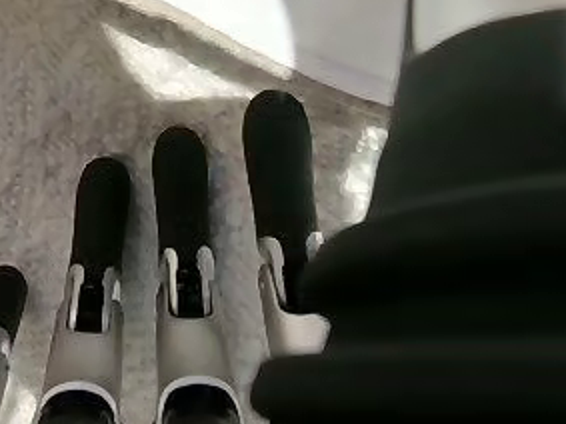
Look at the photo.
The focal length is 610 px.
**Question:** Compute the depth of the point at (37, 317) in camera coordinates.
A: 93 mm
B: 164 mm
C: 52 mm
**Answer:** B

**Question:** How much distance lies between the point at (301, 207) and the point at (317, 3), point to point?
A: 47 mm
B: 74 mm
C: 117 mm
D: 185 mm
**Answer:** A

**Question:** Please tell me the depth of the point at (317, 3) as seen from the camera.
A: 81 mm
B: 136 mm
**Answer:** B

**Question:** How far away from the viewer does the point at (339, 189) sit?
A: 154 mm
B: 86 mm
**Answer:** A

